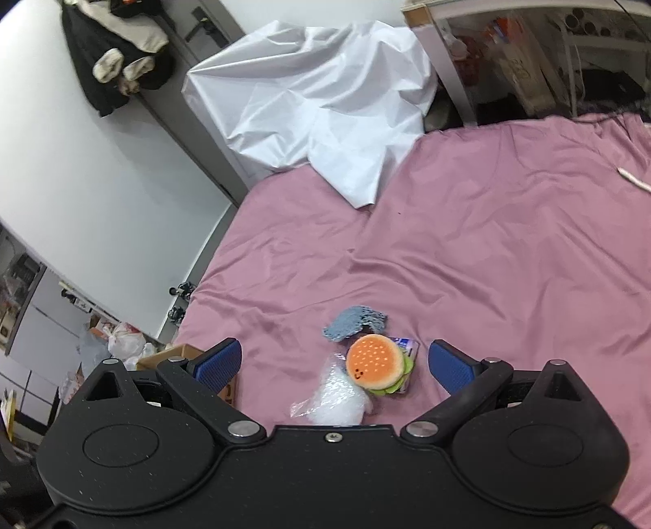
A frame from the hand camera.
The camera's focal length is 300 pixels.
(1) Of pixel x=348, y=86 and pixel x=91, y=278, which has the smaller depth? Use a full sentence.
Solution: In the depth comparison of pixel x=348, y=86 and pixel x=91, y=278, the closer one is pixel x=348, y=86.
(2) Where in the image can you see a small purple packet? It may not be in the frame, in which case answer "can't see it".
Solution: x=407, y=348
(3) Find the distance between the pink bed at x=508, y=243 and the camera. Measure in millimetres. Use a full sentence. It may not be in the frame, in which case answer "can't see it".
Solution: The distance from the camera to the pink bed at x=508, y=243 is 280mm.
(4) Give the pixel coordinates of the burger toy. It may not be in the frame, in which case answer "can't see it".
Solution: x=376, y=362
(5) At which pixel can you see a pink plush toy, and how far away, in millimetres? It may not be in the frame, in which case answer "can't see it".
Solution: can't see it
